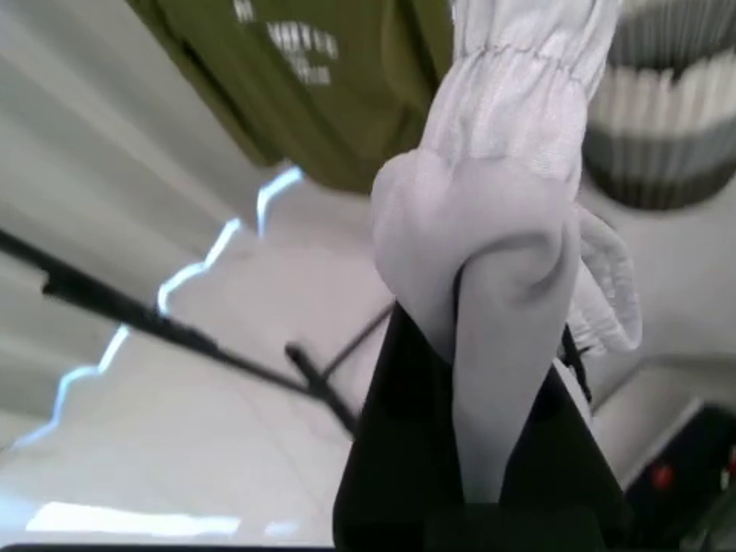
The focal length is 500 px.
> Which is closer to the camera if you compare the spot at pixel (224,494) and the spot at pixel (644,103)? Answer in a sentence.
In the depth comparison of the spot at pixel (224,494) and the spot at pixel (644,103), the closer one is the spot at pixel (644,103).
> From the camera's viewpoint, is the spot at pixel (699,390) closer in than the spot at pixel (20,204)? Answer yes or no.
Yes.
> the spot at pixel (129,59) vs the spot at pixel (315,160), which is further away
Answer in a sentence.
Of the spot at pixel (129,59) and the spot at pixel (315,160), the one farther from the camera is the spot at pixel (129,59).
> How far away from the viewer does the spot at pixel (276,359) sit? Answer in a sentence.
The depth of the spot at pixel (276,359) is 1336 millimeters.
